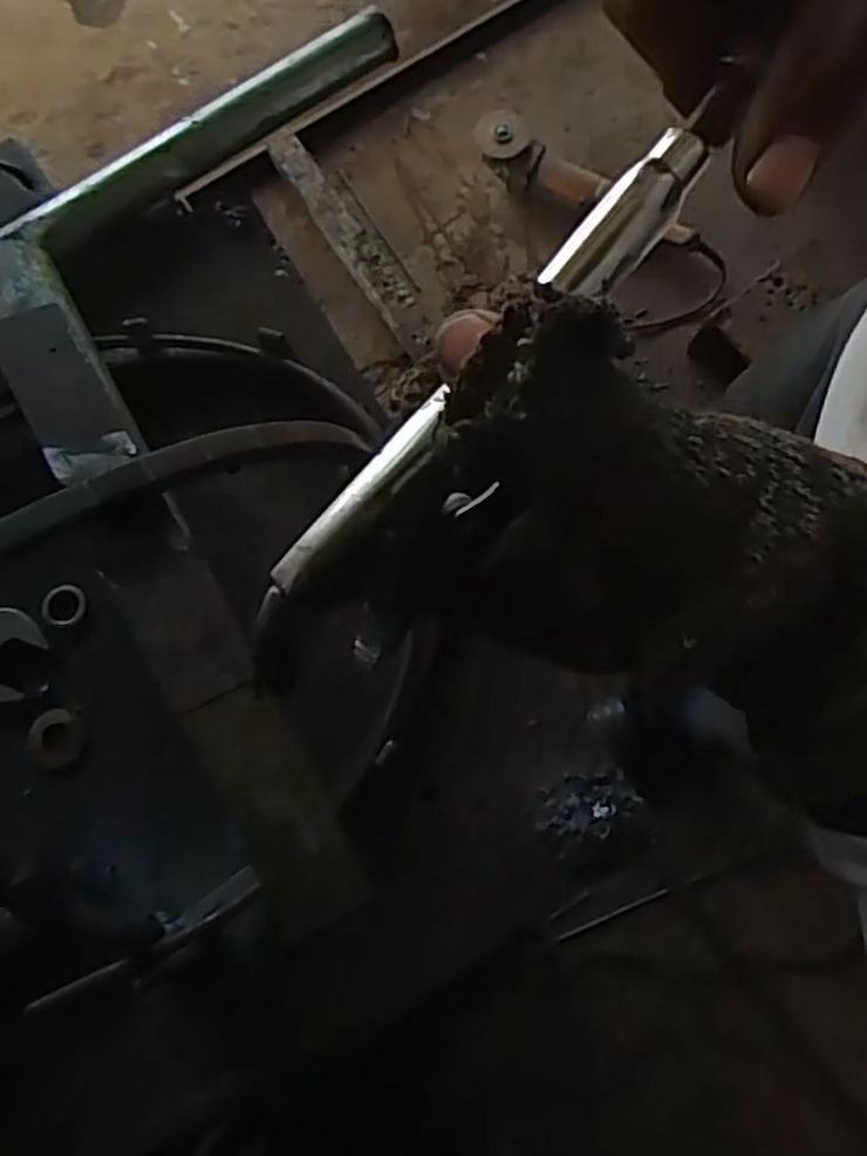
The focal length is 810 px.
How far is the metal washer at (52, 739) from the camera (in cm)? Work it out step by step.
Edges: (56, 708), (56, 771)
Actual span ≈ 2.6 cm
Span in the image = 771 - 708 = 63 px
Distance = focal length × actual span / span in the image = 810 × 2.6 / 63 = 33.4 cm
